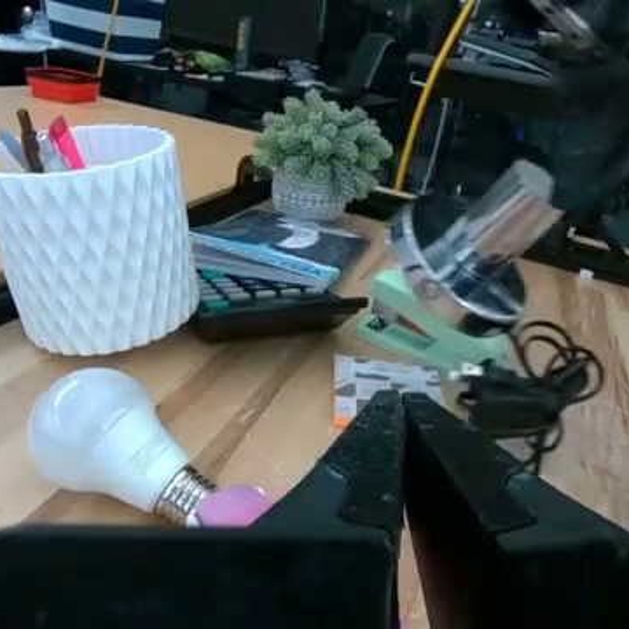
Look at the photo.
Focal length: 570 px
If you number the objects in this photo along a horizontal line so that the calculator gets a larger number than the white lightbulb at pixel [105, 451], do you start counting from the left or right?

left

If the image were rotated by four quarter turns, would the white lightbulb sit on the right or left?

left

